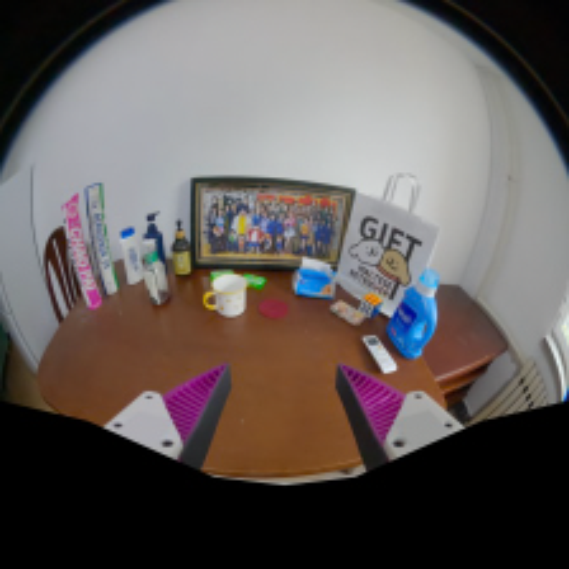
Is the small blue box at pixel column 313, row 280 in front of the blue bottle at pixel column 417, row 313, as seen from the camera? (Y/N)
N
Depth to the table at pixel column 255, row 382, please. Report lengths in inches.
17.5 inches
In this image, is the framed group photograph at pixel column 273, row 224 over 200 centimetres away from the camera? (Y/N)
N
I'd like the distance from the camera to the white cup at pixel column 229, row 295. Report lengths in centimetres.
56.4 centimetres
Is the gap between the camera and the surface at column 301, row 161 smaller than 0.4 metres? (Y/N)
N
